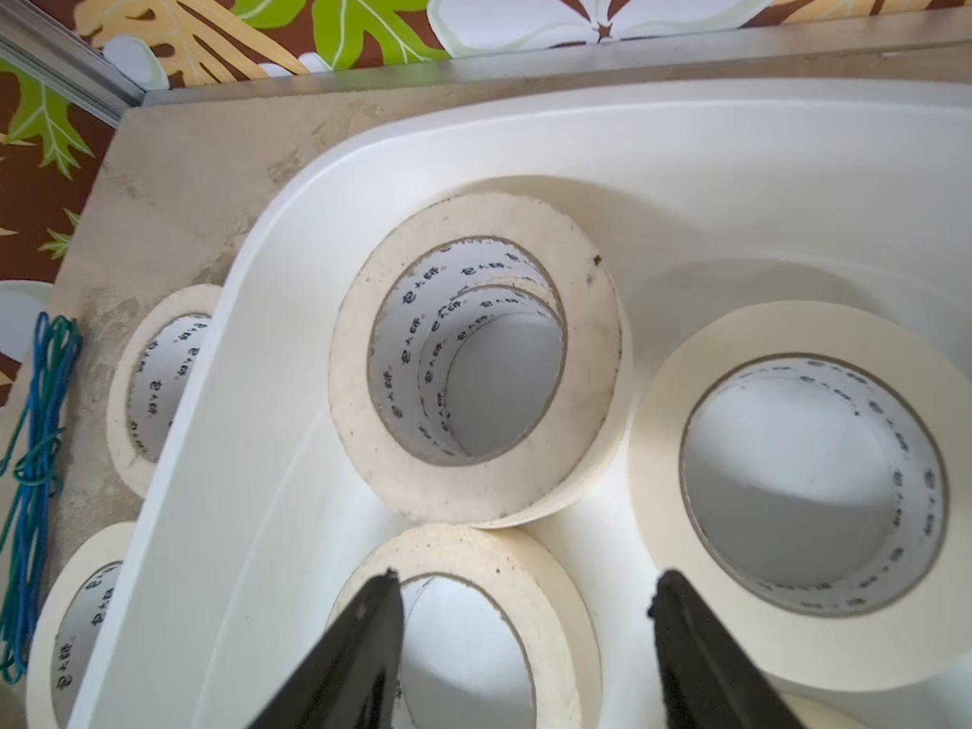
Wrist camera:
**Question:** How far ahead of your fingertips is the box at x=256, y=496, counting only the way the gripper faces?
A) 9.3 centimeters B) 5.8 centimeters
**Answer:** A)

**Question:** Could you estimate how far the tape roll at x=492, y=547 is from the camera?
A) 5.0 centimeters B) 9.6 centimeters C) 18.5 centimeters D) 2.6 centimeters
**Answer:** C)

**Question:** Do I correct left or right to get aligned with the box at x=256, y=496?
A) left B) right
**Answer:** A)

**Question:** left or right to line up w/ the tape roll at x=492, y=547?
A) right B) left
**Answer:** B)

